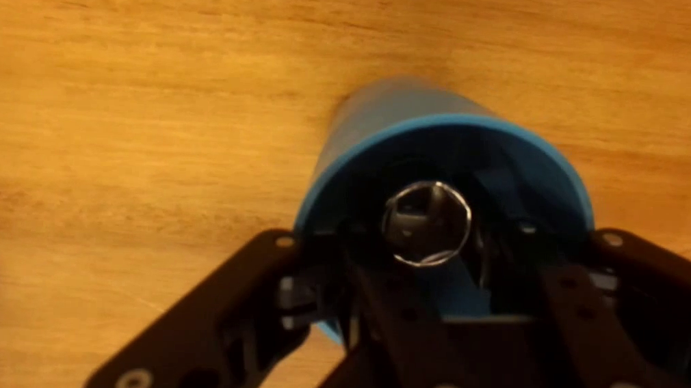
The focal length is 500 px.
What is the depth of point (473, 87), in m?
0.205
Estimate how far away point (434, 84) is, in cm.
19.6
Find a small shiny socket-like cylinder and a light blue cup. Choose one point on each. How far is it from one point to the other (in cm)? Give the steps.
Small shiny socket-like cylinder: pixel (428, 215), depth ≈ 15.3 cm
Light blue cup: pixel (544, 186), depth ≈ 14.2 cm
Gap across the image ≈ 3.2 cm
Depth gap = 15.3 - 14.2 = 1.1 cm
Distance = sqrt(gap across the image^2 + depth gap^2) = sqrt(3.2^2 + 1.1^2) = 3.4 cm
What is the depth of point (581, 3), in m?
0.197
